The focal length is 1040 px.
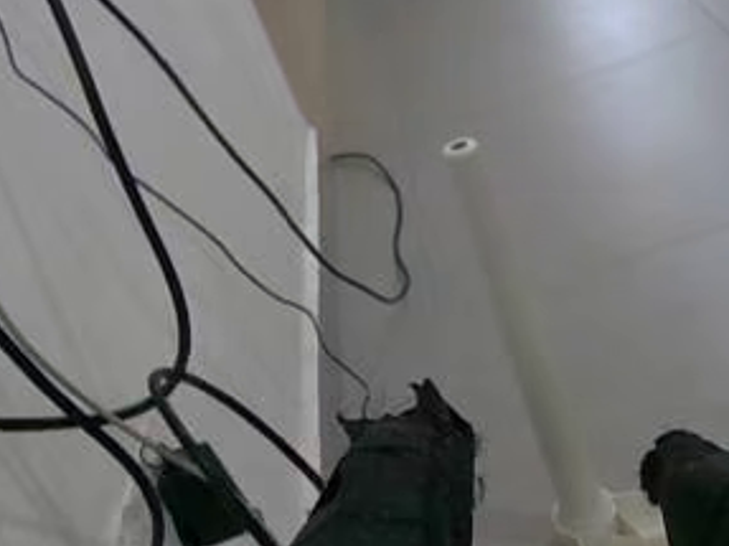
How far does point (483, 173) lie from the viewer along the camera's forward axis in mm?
694

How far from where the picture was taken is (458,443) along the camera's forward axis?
0.320 feet

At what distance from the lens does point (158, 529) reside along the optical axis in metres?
0.60

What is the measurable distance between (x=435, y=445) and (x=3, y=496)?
43.6 cm

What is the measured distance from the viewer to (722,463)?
91 millimetres

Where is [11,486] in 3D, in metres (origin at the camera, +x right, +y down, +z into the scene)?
(-0.159, 0.098, 0.495)

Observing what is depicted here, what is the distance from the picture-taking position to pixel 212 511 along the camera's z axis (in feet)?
2.11

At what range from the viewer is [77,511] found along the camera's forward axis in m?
0.55

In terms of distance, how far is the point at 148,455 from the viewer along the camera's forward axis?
2.075 ft

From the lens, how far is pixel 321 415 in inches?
41.79

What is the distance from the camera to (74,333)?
616 millimetres

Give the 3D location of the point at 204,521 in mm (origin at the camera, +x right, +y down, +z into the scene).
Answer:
(-94, 151, 638)

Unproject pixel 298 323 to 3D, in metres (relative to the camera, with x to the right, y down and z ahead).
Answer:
(-0.067, 0.056, 1.115)
